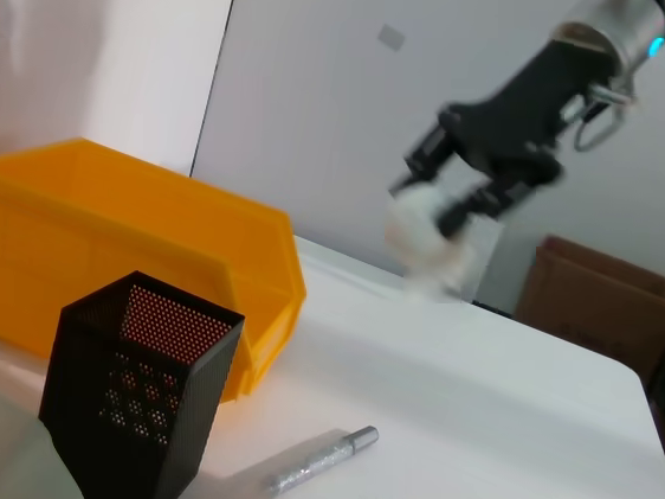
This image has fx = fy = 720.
**Question:** Do you have the bin in sight?
**Answer:** yes

